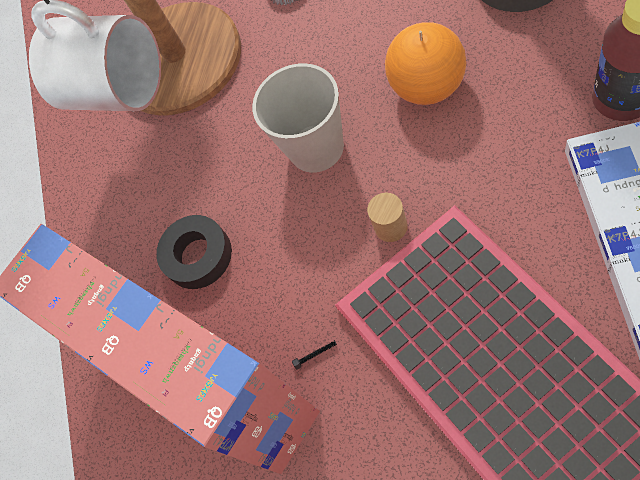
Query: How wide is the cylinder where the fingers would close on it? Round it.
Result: 1in
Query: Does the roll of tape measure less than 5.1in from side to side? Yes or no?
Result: Yes
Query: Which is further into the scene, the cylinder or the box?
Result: The cylinder
